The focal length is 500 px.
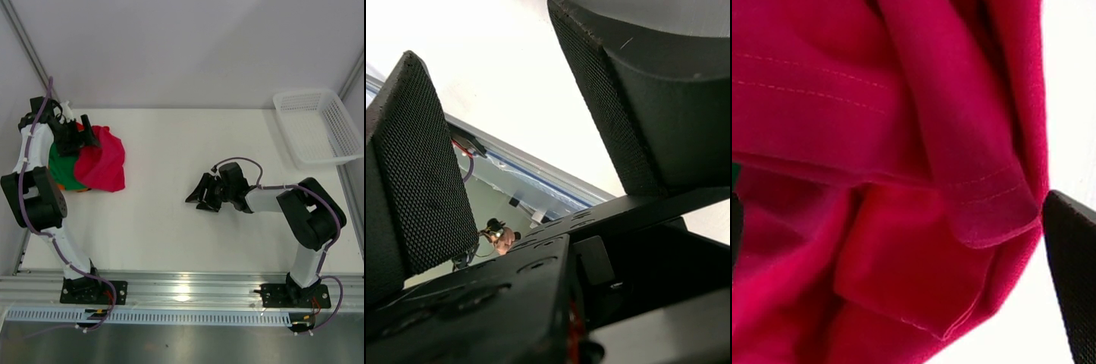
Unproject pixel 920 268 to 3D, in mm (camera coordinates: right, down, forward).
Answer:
(2, 33, 202)

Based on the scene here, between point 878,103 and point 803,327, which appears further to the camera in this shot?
point 803,327

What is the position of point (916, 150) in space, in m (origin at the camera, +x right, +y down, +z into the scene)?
(0.000, -0.010, 0.152)

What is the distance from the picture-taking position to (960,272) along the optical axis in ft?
0.633

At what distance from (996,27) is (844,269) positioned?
0.400 ft

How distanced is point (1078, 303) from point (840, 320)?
0.122 meters

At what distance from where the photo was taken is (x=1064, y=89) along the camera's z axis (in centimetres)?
32.7

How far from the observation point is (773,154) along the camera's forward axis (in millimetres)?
122

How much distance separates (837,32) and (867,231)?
0.100 m

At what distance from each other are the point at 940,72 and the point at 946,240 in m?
0.080

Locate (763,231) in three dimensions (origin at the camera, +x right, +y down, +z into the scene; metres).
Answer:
(-0.049, 0.016, 0.164)

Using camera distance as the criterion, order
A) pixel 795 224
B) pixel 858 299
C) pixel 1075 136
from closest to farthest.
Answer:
1. pixel 795 224
2. pixel 858 299
3. pixel 1075 136

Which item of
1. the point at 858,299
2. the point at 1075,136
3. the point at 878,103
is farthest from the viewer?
the point at 1075,136

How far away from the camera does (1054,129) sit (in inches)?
13.27

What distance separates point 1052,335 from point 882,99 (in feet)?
1.080

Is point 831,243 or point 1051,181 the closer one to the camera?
point 831,243

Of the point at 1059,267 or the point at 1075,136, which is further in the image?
the point at 1075,136

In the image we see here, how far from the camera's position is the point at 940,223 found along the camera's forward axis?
0.659ft

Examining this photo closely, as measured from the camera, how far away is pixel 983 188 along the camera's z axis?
0.149 m

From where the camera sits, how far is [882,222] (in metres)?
0.210

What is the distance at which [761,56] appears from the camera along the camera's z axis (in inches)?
4.74

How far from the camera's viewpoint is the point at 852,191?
21.1 cm

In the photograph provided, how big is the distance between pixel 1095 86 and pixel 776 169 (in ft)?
0.883
